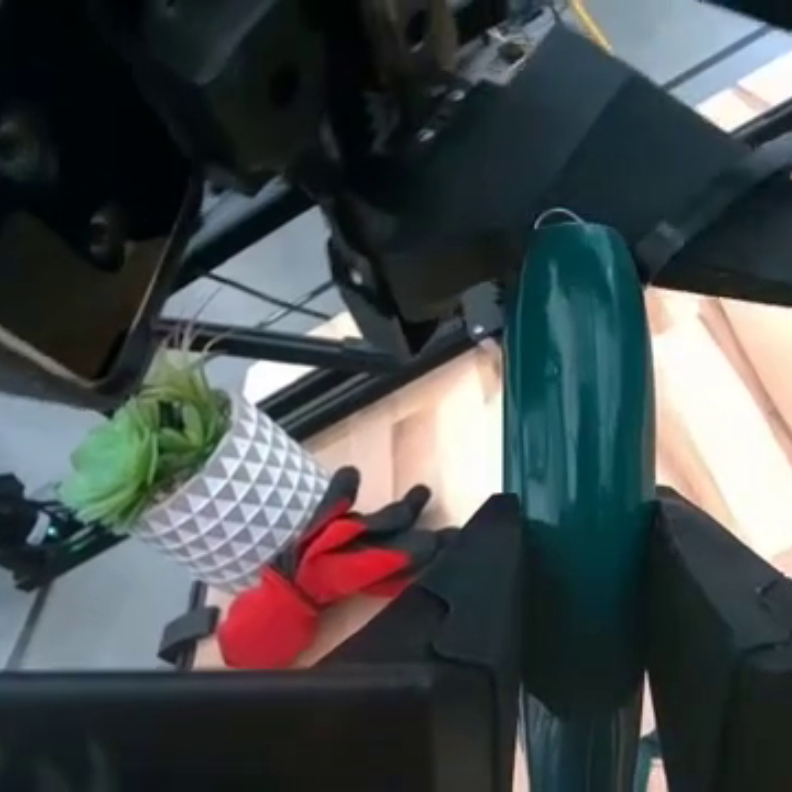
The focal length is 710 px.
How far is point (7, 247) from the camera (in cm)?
8.5
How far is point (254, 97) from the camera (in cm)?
9.4
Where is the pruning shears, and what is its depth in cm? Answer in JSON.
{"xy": [575, 331], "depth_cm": 9.6}
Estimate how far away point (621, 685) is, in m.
0.096
